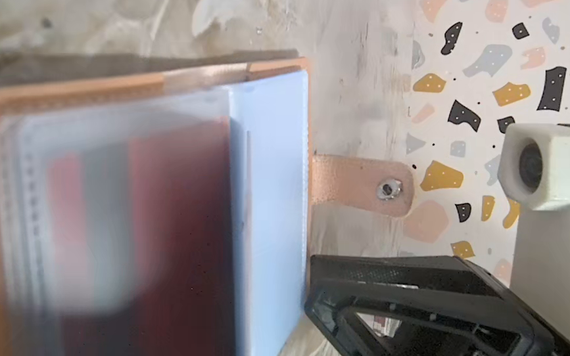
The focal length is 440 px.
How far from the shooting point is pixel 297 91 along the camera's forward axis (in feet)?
0.524

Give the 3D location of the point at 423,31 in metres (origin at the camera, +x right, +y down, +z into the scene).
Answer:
(0.190, -0.193, 0.624)

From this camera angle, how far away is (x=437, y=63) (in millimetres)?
624

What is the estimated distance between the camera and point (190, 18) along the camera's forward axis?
108 mm

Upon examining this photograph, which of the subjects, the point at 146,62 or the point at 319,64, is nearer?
the point at 146,62

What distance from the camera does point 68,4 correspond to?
0.073 metres

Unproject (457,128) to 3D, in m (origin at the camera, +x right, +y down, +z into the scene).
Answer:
(0.233, -0.065, 0.626)

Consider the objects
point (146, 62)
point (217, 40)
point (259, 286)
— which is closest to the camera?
point (146, 62)

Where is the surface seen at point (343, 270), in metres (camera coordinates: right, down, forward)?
(0.025, 0.038, 0.205)

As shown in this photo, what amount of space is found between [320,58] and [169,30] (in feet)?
0.399

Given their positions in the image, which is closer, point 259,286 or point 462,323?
point 259,286

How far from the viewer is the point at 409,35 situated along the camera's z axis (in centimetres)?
52.3

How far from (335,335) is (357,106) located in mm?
152

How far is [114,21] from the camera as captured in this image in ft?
0.274

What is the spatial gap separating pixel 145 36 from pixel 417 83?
1.938ft

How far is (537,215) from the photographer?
204mm

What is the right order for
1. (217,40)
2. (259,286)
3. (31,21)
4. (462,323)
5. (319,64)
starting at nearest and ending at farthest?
(31,21) → (217,40) → (259,286) → (462,323) → (319,64)

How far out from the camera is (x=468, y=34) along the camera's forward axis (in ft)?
1.994

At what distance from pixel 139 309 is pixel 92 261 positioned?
0.060ft

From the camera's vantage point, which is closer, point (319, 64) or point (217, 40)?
point (217, 40)

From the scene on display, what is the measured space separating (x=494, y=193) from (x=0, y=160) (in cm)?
64.8

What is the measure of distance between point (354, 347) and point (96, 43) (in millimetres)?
158

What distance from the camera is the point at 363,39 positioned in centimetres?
29.6
